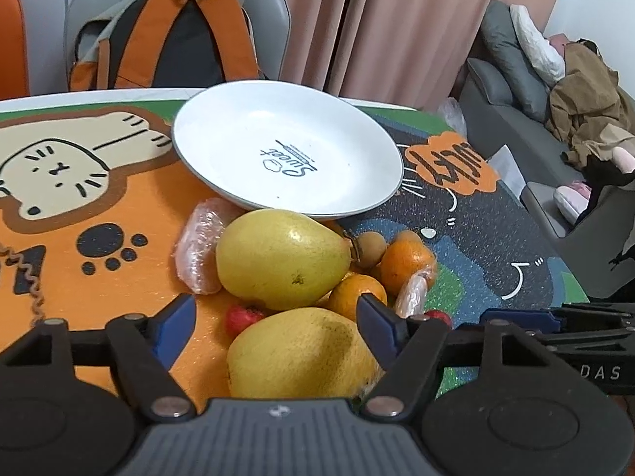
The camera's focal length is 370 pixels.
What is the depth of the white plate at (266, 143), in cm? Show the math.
Actual span ≈ 20.4 cm
Edges: (172, 132), (402, 164)
Apparent span = √((402 − 172)² + (164 − 132)²) = 232 px
Depth = focal length × actual span ÷ apparent span = 370 × 20.4 ÷ 232 = 32.5 cm
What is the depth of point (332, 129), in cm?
38.3
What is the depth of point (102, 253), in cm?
24.0
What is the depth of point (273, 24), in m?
0.670
